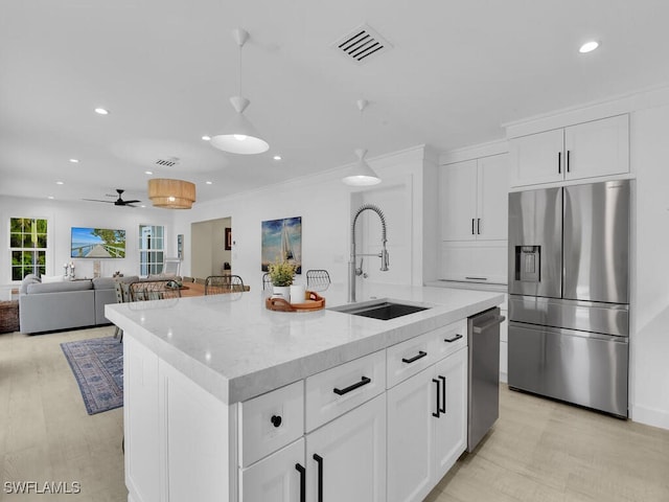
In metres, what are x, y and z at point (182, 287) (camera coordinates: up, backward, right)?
(-0.62, -5.66, -2.62)

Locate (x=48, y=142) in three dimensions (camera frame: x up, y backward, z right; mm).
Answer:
(1235, -3750, -3263)

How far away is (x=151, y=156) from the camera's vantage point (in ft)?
13.9

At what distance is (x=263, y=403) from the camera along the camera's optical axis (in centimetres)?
84

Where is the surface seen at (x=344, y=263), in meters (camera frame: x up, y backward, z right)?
(-0.18, -4.86, 0.15)

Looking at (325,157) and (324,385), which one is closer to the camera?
(324,385)

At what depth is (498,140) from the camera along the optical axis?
364 centimetres

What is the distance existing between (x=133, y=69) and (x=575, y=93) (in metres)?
3.30

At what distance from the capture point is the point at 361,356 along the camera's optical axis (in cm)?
112

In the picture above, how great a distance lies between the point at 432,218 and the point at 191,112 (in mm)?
2843

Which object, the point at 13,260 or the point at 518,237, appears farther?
the point at 13,260

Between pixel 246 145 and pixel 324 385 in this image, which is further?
pixel 246 145

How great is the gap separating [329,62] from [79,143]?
10.9 ft

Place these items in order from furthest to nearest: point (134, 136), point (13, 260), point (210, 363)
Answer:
point (13, 260) > point (134, 136) > point (210, 363)

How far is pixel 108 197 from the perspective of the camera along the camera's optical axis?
24.3 feet

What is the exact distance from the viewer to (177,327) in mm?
1219

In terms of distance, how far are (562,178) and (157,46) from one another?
3.25 meters

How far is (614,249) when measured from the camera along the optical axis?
2.57 m

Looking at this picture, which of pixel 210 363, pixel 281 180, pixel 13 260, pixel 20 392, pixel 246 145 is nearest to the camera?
pixel 210 363

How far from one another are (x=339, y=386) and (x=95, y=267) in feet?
31.6

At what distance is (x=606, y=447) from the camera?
2.20 m

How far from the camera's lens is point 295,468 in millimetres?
919

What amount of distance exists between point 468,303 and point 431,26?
62.0 inches
